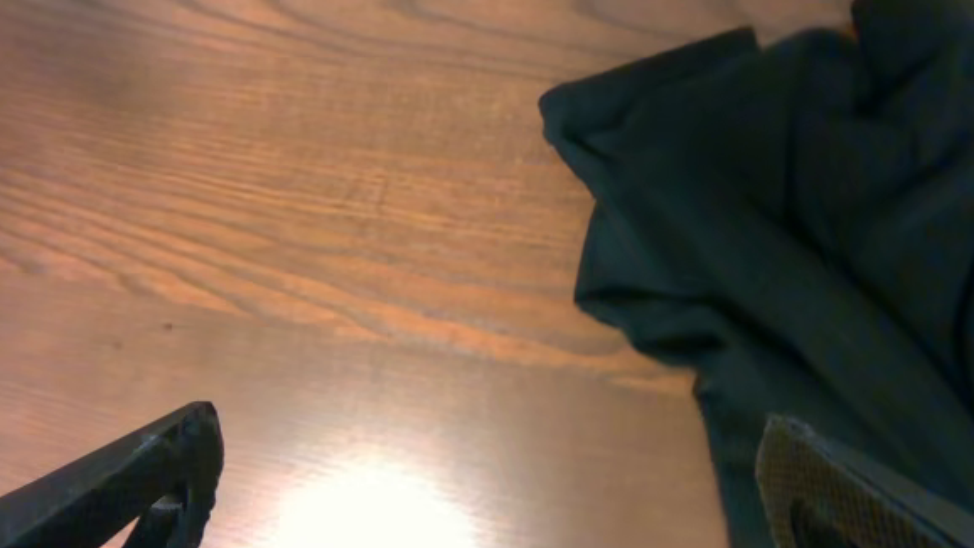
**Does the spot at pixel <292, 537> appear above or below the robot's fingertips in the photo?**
below

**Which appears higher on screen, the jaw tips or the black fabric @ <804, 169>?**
the black fabric @ <804, 169>

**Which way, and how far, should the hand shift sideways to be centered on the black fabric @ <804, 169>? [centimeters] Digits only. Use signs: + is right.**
18.5

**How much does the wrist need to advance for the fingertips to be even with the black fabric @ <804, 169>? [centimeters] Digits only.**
24.3

